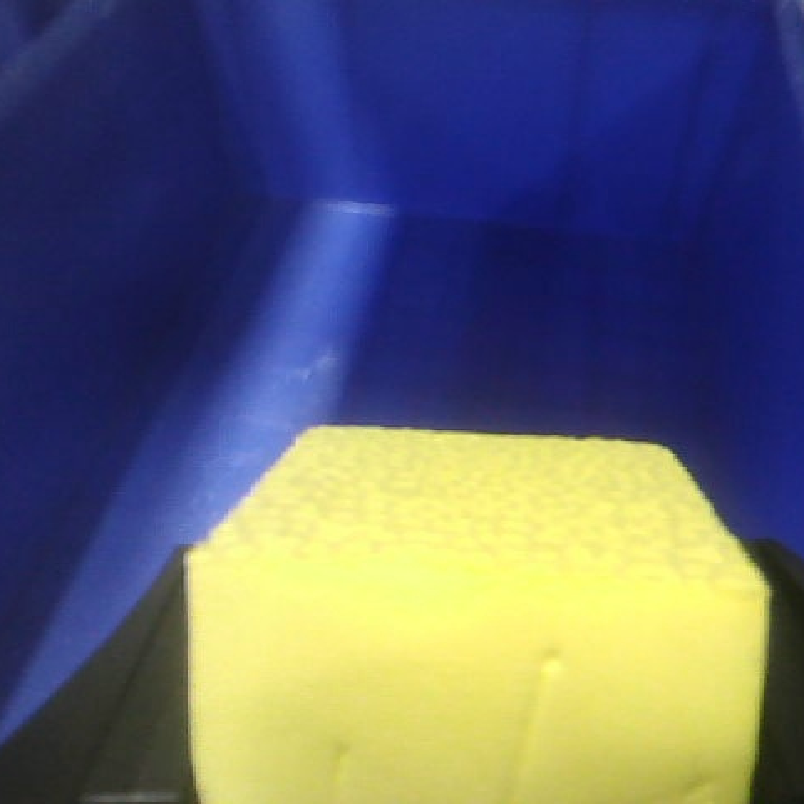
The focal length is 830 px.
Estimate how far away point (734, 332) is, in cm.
42.6
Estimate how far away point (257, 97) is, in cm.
51.5
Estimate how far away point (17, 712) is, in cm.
33.5
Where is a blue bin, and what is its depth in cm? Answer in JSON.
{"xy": [237, 225], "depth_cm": 54.3}
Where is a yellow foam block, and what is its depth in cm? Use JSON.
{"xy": [443, 618], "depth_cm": 7.5}
